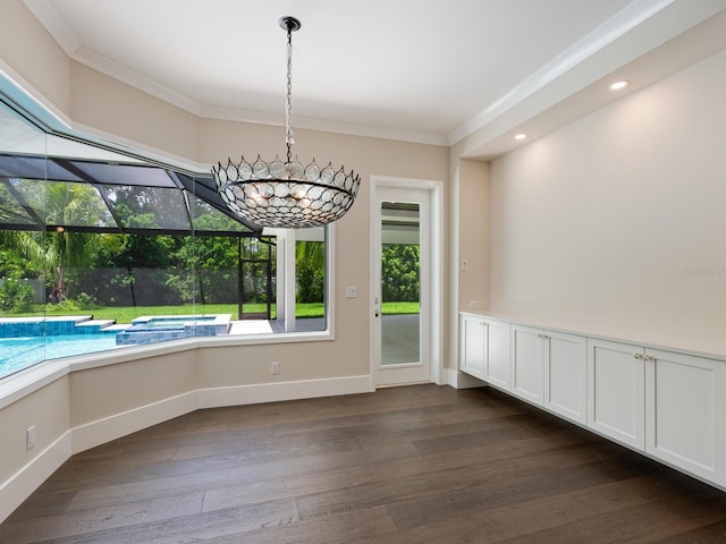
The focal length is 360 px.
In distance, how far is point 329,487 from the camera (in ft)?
7.38

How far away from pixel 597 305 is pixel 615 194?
35.6 inches

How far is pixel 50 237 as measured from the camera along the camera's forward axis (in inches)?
106

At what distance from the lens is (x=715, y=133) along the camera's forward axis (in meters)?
2.24

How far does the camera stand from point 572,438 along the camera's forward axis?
2.94m

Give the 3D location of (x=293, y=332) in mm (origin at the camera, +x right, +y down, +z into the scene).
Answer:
(-761, 662, 3920)

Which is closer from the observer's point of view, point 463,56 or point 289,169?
point 289,169

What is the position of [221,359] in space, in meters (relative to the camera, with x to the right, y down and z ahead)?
(-1.42, 0.88, 3.61)

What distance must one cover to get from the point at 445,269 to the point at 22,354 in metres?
3.81

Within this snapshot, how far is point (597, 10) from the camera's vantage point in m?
2.23

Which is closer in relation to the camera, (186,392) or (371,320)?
(186,392)

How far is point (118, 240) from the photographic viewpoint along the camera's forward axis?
3201 mm

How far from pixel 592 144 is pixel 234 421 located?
3.94m

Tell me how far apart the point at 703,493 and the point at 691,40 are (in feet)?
8.84

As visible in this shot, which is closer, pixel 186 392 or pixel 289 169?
pixel 289 169

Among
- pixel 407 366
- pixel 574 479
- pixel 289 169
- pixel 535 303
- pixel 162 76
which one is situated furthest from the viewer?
pixel 407 366

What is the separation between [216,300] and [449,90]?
9.96 feet

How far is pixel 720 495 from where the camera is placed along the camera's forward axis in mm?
2152

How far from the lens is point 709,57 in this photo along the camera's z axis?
2254 millimetres

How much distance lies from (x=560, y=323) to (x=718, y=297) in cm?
107

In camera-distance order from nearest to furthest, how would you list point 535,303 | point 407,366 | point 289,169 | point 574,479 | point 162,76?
point 289,169, point 574,479, point 162,76, point 535,303, point 407,366

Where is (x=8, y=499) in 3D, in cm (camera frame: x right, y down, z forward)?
(-196, 126, 198)

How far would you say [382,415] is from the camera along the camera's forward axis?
3.38m
